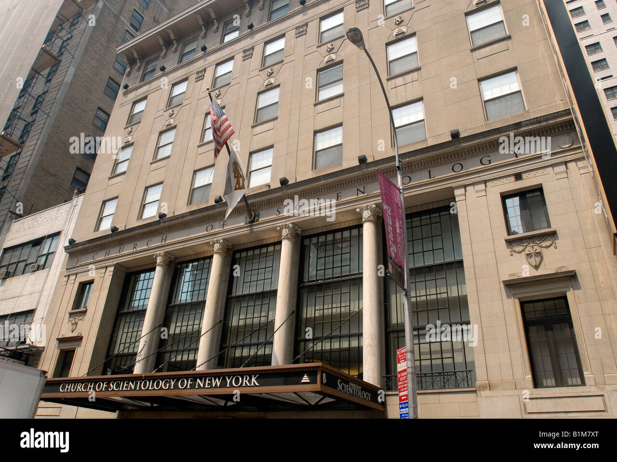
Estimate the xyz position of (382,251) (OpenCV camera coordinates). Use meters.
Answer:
(3.03, 0.85, 18.01)

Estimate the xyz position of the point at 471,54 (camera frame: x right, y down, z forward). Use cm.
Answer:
(690, -751, 1878)

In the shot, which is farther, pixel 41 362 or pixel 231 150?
pixel 41 362

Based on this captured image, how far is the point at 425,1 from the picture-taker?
71.3 ft

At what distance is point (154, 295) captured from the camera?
2192cm

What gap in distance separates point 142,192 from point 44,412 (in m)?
12.4

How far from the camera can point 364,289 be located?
1637cm

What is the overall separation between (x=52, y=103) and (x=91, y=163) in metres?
5.98

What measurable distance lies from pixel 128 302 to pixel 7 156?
79.1 feet

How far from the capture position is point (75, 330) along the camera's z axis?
23.7 m

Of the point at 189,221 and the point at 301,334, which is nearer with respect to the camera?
the point at 301,334

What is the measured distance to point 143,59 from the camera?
3462cm

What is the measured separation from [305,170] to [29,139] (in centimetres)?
2963

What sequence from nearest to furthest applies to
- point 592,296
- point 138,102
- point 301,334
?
1. point 592,296
2. point 301,334
3. point 138,102

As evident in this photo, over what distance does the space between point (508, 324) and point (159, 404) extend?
13.9 metres

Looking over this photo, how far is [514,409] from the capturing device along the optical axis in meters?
12.1

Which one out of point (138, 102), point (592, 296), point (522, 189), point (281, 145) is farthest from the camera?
point (138, 102)

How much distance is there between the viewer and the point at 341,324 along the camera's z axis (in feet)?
54.6

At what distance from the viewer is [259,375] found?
13456mm

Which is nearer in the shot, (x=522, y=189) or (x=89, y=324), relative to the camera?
(x=522, y=189)

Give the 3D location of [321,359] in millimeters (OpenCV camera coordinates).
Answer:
(493, 4972, 17155)

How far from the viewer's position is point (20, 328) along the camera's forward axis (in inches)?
1053

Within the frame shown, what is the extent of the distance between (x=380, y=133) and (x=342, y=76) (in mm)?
5008
